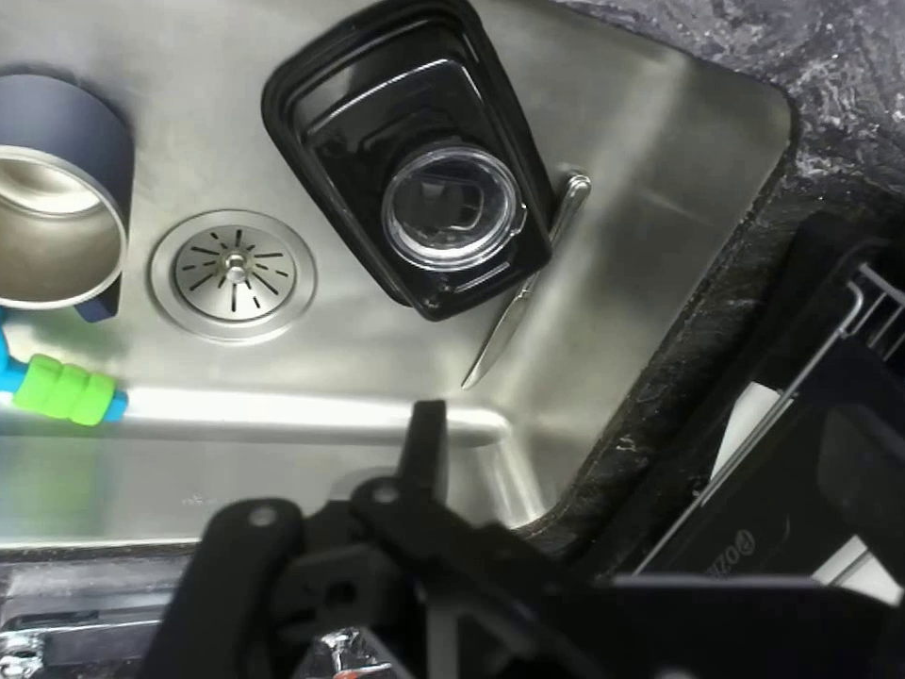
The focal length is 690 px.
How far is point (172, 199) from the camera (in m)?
0.44
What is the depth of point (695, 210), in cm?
46.9
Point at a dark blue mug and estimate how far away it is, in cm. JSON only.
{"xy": [31, 190], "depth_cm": 41.1}
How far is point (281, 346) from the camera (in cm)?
55.0
